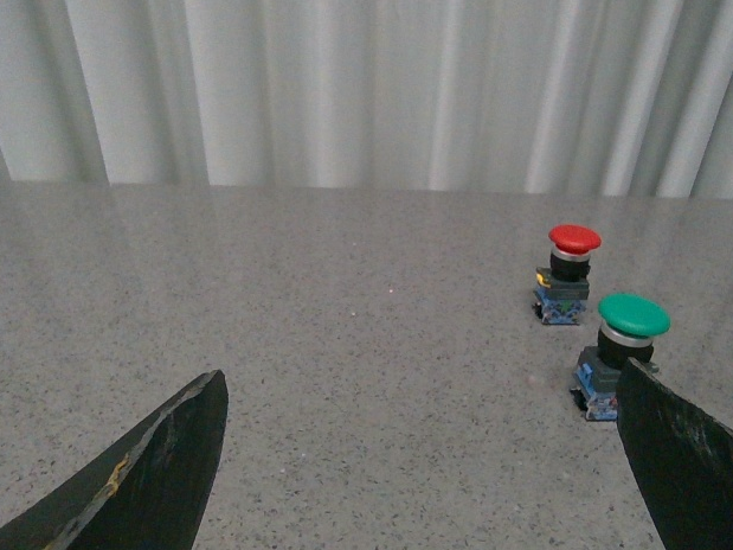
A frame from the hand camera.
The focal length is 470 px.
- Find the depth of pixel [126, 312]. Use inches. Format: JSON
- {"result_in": 15.5}
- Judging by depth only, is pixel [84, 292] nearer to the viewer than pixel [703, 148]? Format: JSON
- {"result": true}
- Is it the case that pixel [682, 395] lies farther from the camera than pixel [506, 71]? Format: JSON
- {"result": false}
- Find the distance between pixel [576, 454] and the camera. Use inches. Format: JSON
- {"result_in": 10.5}
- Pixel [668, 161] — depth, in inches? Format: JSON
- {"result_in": 26.0}
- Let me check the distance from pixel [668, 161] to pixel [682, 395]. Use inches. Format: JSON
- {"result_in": 18.7}
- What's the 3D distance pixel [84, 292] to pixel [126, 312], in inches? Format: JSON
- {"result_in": 2.4}
